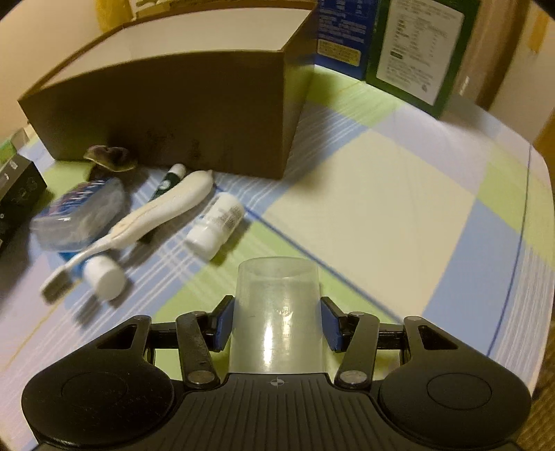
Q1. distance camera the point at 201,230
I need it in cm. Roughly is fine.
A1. Roughly 18 cm.

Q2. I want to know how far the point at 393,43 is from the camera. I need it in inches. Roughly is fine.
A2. It's roughly 10 in from the lens.

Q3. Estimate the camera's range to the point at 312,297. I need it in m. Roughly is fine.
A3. It's 0.13 m away.

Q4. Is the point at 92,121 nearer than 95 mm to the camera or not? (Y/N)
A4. N

